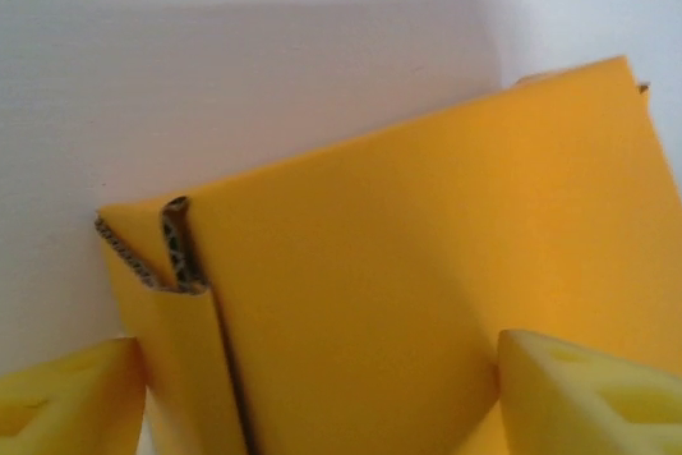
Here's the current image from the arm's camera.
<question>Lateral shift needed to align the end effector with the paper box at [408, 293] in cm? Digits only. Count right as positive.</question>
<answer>1.7</answer>
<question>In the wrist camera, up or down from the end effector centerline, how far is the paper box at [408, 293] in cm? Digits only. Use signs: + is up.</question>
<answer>1.5</answer>
